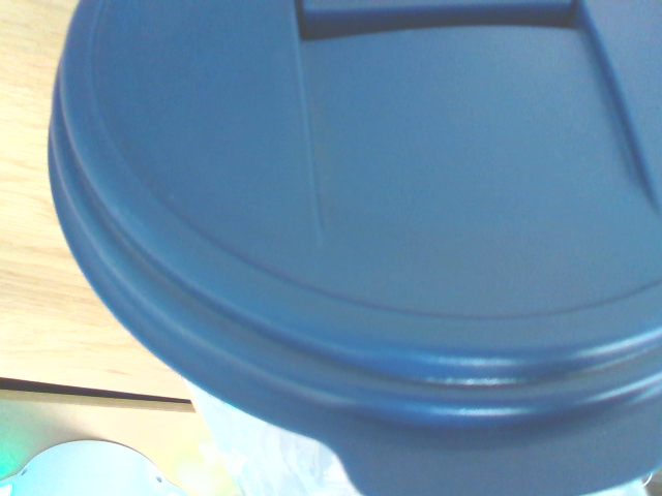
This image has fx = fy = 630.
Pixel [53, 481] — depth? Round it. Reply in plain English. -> That's 56 cm.
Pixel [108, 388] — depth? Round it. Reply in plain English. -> That's 42 cm.
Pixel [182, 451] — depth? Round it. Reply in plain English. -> That's 61 cm.
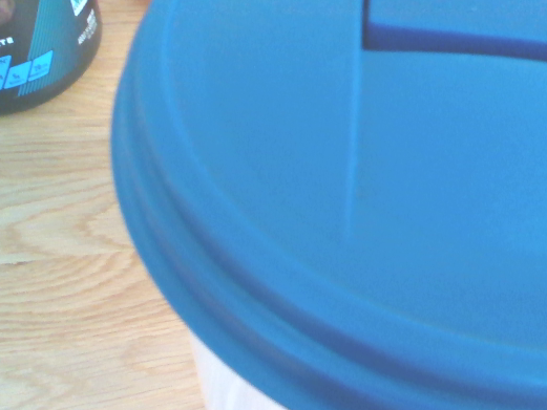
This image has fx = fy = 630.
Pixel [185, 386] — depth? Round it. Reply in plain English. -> That's 29 cm.
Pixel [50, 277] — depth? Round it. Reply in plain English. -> That's 32 cm.
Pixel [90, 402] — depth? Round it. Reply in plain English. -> That's 29 cm.
